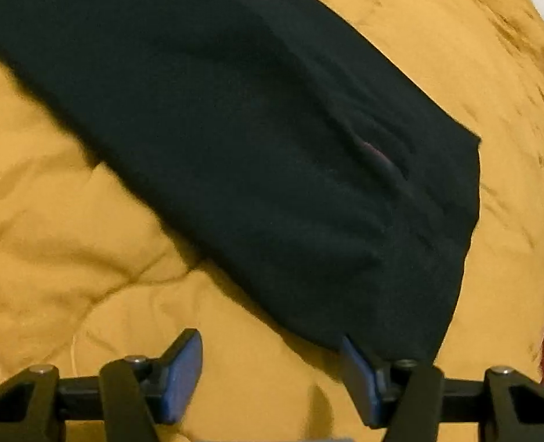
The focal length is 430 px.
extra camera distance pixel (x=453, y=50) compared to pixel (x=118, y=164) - 41.6 centimetres.
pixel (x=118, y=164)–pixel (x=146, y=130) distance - 2.6 centimetres.
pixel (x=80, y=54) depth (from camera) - 21.5 centimetres.
